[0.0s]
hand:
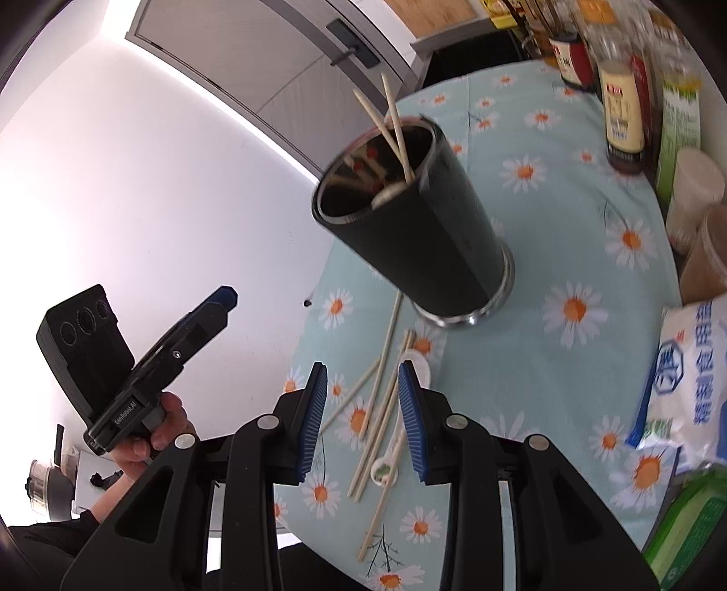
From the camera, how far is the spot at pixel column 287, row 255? 63.3in
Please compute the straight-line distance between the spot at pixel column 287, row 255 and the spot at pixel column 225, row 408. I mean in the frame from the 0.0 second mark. 37.8in
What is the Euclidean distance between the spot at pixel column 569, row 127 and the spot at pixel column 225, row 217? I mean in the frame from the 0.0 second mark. 58.0in
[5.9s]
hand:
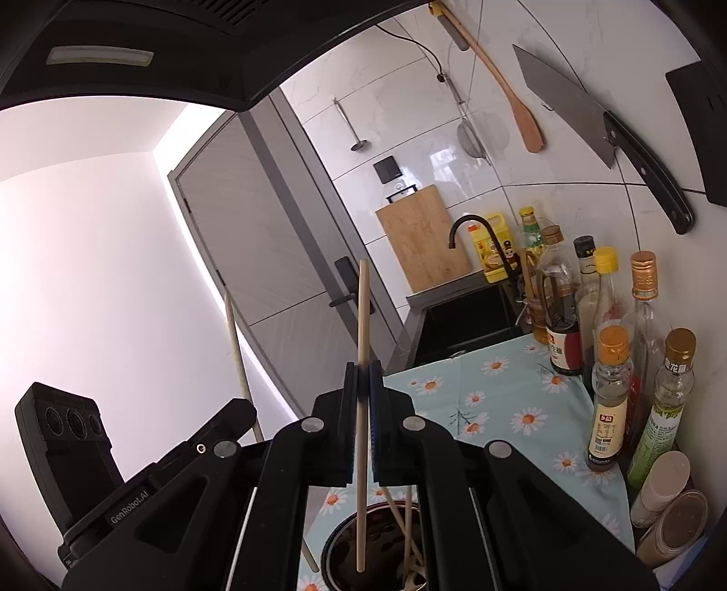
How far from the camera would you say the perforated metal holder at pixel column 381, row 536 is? 7.7in
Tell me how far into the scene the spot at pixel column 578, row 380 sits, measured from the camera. 14.1in
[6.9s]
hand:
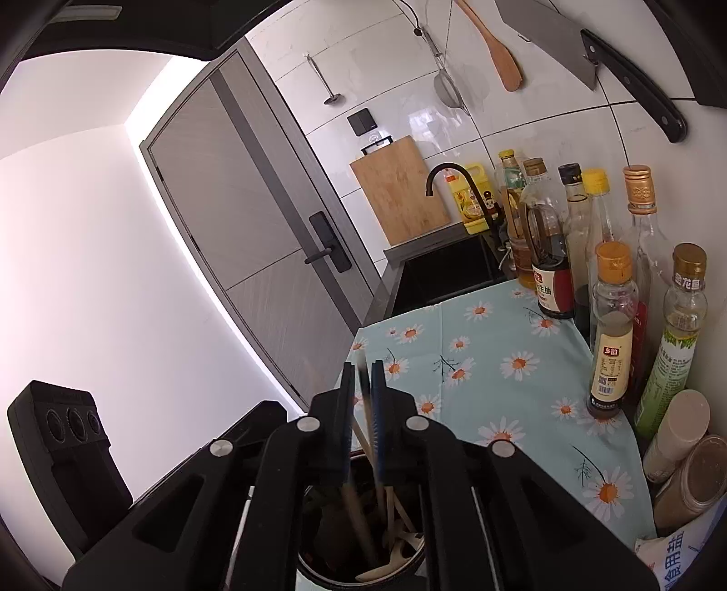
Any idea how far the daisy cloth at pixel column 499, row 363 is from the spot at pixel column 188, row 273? 61.6in
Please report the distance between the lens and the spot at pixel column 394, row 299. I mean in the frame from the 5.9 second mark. 46.8in
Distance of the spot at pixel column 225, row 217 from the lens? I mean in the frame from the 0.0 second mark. 51.5in
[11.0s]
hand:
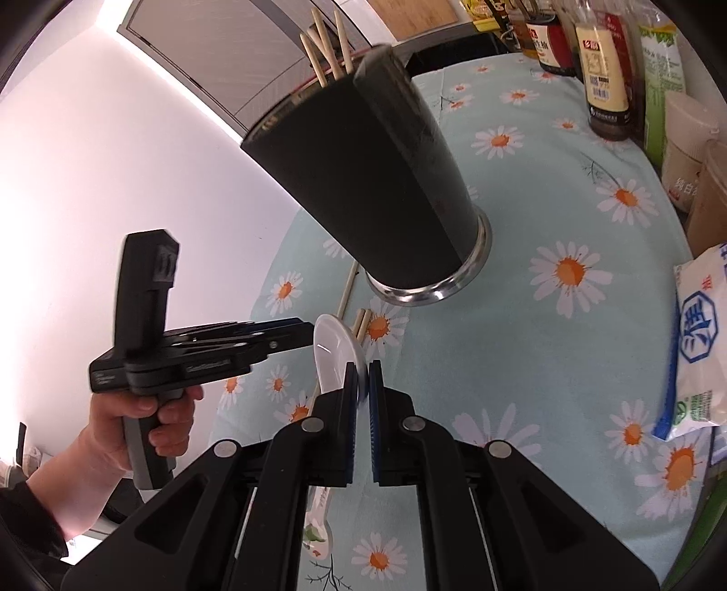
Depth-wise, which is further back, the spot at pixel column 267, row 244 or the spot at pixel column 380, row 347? The spot at pixel column 267, row 244
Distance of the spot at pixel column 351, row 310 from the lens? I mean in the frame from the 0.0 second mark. 14.2in
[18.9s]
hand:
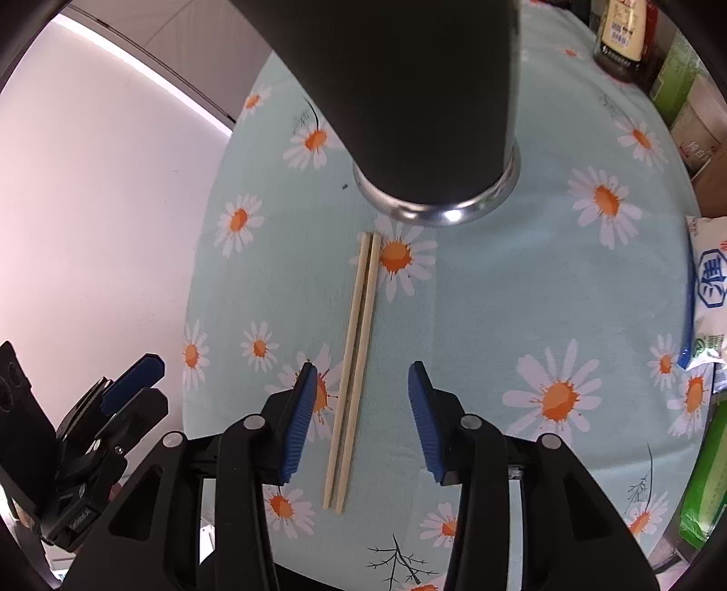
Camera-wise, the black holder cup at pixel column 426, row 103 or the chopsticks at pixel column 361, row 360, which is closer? The black holder cup
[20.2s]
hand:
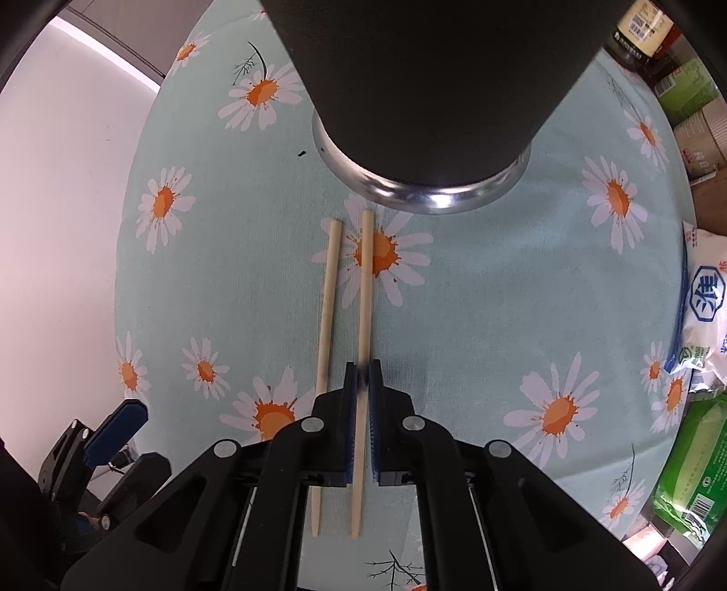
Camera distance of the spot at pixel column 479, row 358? 4.4in
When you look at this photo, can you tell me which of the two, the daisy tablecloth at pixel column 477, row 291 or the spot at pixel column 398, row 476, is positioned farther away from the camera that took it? The daisy tablecloth at pixel column 477, row 291
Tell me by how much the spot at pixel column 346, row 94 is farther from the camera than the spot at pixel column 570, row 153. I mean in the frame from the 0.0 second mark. 31.6in
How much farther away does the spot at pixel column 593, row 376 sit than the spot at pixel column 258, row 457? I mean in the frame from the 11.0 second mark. 1.8in
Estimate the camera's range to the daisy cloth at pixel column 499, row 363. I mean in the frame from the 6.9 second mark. 15.1in
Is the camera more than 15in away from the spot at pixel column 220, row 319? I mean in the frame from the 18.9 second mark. No
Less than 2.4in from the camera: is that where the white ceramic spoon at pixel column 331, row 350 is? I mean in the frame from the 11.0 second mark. No
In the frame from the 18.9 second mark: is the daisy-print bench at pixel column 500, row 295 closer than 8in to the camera Yes
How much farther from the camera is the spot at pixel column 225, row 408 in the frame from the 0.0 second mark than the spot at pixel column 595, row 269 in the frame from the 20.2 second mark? 48.9in
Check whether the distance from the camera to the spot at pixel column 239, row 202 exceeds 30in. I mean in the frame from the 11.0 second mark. Yes
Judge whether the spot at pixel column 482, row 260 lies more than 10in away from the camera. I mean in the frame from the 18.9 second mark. No
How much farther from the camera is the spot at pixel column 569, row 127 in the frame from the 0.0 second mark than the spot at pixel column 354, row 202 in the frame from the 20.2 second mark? 4.9in
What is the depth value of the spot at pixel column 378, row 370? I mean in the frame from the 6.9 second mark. 4.4in
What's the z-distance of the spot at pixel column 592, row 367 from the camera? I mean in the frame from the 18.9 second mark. 4.5in
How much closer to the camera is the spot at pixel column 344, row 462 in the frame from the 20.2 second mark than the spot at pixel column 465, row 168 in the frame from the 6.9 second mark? 30.6in
